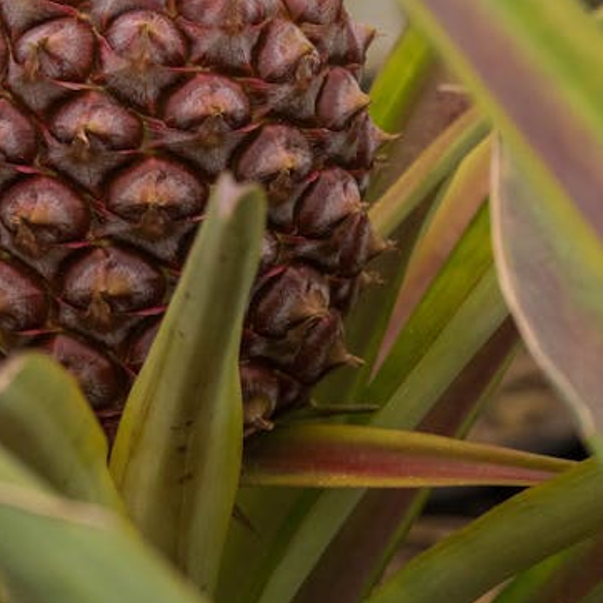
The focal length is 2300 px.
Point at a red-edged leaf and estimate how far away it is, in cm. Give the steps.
Pixel: (387, 458)
Edge pixels: (247, 455), (567, 465)
Span in the image = sqrt((567 - 247)^2 + (465 - 455)^2) = 320 px
Real span ≈ 8.1 cm
Distance from the camera = focal length * real span / span in the image = 2300 * 8.1 / 320 = 58.2 cm
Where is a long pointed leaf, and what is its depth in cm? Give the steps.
Pixel: (195, 393)
Edge pixels: (169, 557), (229, 177)
Span in the image = sqrt((229 - 169)^2 + (557 - 177)^2) = 385 px
Real span ≈ 8.9 cm
Distance from the camera = focal length * real span / span in the image = 2300 * 8.9 / 385 = 53.2 cm
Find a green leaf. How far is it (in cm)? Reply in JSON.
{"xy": [403, 408], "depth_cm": 61.7}
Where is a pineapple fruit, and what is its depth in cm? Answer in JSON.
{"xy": [147, 99], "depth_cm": 56.9}
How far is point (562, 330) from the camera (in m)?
0.440
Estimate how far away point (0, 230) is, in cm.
58.2
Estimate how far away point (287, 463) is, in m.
0.598
